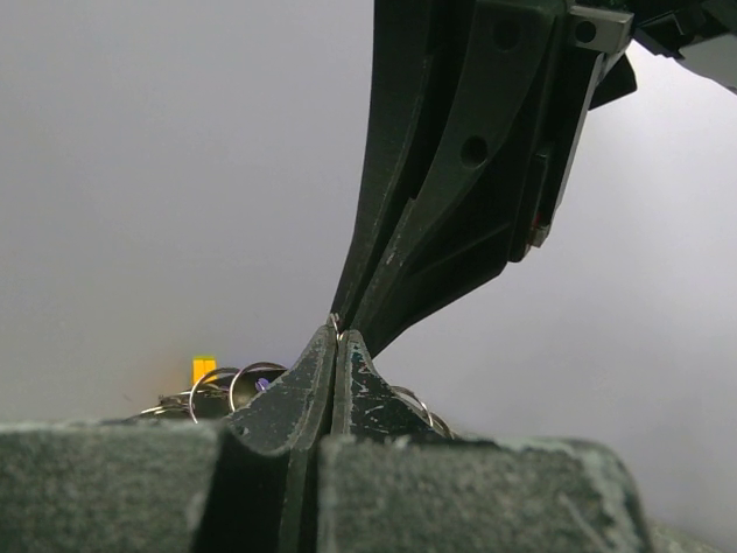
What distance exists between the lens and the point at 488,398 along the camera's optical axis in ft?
2.85

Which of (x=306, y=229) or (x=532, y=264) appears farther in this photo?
(x=306, y=229)

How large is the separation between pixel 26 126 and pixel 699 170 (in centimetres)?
81.7

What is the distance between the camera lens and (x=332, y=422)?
0.08 metres

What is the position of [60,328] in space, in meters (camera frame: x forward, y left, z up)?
(0.624, 0.389, -0.065)

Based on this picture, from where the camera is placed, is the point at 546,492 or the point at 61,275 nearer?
the point at 546,492

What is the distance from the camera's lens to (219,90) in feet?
2.35

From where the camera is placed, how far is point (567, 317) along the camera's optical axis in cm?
77.3

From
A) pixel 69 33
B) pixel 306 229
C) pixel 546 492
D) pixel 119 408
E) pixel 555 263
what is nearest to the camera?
pixel 546 492

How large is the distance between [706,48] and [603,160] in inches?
19.78

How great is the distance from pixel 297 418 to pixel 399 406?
18mm

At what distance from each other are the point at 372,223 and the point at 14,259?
22.78 inches

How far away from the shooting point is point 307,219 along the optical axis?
0.89 m

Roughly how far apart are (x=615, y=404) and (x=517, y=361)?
15.8 cm

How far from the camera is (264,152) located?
790mm

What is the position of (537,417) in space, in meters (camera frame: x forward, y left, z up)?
(0.814, -0.272, -0.227)

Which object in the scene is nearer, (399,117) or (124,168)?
(399,117)

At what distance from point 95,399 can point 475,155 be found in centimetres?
69.0

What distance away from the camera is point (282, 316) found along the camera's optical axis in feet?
2.92

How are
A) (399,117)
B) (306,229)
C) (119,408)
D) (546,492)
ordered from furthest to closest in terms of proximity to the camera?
(306,229), (119,408), (399,117), (546,492)

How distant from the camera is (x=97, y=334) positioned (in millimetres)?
659

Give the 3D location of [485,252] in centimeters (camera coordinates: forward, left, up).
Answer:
(19.5, -4.5, 0.9)

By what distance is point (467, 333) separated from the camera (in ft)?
2.92
